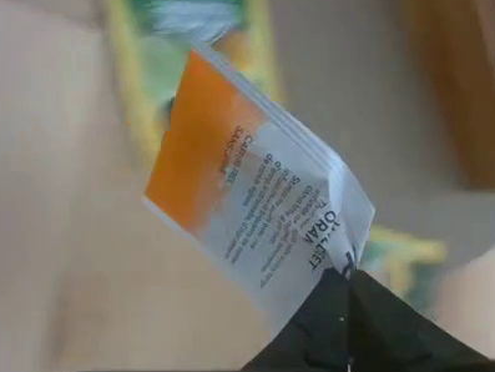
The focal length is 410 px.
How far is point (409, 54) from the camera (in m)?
0.241
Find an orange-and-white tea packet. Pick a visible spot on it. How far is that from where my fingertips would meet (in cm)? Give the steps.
Where the fingertips would meet: pixel (346, 287), depth ~ 10.9 cm
Orange-and-white tea packet: pixel (248, 179), depth ~ 10.2 cm
Forward = object depth - fingertip depth = 10.2 - 10.9 = -0.7 cm
Right of the fingertips ~ -2.5 cm
Down from the fingertips ~ -2.8 cm
Straight-line distance = sqrt(forward**2 + right**2 + down**2) = sqrt((-0.7)**2 + (-2.5)**2 + (-2.8)**2) = 3.8 cm
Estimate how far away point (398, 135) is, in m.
0.241
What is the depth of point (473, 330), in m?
0.289
